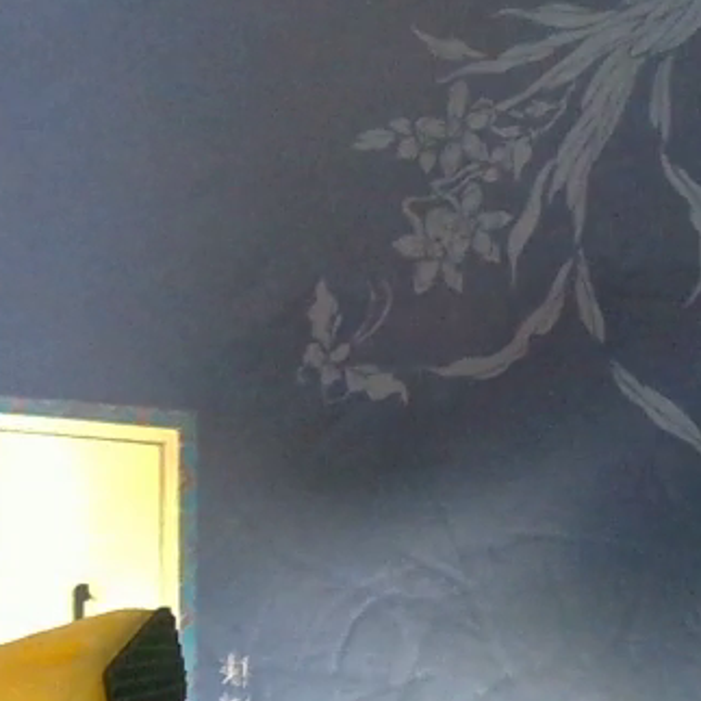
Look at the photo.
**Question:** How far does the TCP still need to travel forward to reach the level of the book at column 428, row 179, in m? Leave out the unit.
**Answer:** 0.031

